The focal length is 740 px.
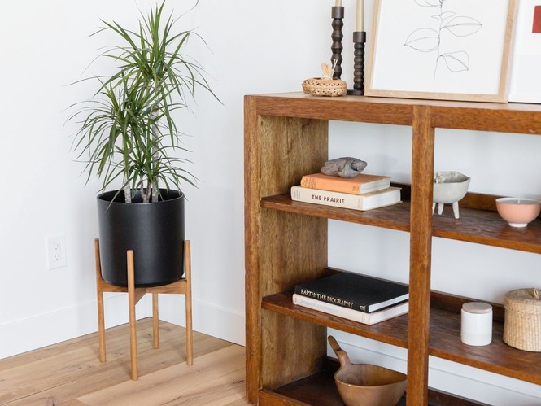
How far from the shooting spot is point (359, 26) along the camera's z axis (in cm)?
216

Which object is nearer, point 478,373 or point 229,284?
point 478,373

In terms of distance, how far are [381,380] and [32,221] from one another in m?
1.42

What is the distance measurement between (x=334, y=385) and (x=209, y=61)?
1.27 metres

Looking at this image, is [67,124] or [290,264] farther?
[67,124]

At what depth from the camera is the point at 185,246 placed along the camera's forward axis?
8.54ft

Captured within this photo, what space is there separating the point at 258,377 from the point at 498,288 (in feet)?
2.55

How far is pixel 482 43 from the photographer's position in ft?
6.32

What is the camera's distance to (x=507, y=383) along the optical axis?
212 centimetres

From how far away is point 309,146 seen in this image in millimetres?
2370

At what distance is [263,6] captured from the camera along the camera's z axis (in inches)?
101

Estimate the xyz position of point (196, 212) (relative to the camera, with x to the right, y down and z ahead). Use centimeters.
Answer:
(-30, 4, 297)

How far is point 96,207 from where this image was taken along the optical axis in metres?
2.97

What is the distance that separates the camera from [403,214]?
200 centimetres

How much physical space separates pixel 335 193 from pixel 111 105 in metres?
1.19

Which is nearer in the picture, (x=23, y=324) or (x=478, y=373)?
(x=478, y=373)

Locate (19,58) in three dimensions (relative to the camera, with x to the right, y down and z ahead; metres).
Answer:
(-0.90, -0.52, 2.67)

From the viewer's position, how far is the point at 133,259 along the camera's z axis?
8.15 feet

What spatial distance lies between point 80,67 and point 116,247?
0.79m

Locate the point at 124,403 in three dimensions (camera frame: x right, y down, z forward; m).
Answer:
(-0.46, 0.63, 2.35)

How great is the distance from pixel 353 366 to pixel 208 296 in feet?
2.82
